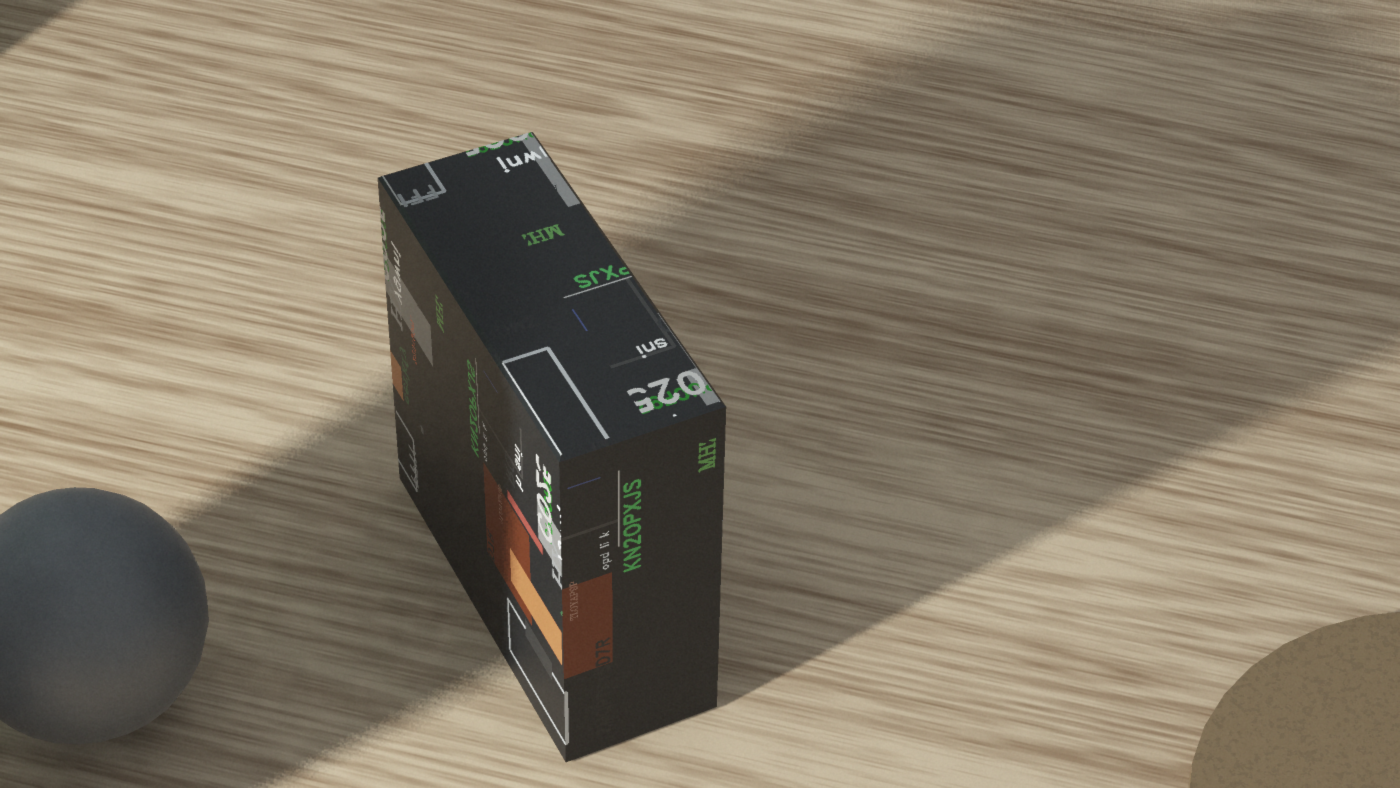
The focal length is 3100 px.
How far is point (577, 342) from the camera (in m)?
0.491
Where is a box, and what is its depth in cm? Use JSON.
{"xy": [555, 442], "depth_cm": 47.5}
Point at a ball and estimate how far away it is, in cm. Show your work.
Position in the image: (94, 615)
Endpoints: (104, 490), (104, 740)
Size in pixels = 740 - 490 = 250 px
Actual size ≈ 4.1 cm
Distance from the camera = focal length · actual size / size in pixels = 3100 · 4.1 / 250 = 50.8 cm
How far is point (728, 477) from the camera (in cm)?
57.3
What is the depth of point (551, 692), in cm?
51.8
